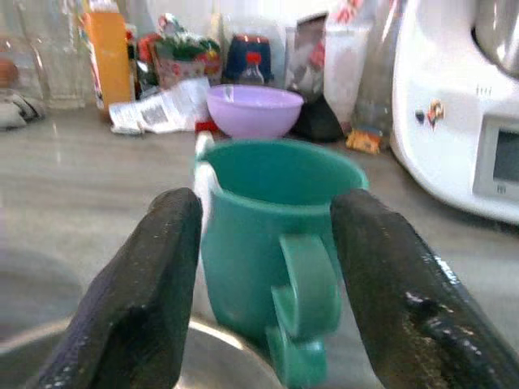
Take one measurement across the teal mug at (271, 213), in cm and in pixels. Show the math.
Actual size ≈ 11.0 cm
Opposite edges: (246, 337), (287, 140)
Apparent size = √((287 - 246)² + (337 - 140)²) = 201 px
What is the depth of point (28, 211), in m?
0.267
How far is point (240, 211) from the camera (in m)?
0.128
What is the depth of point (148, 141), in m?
0.446
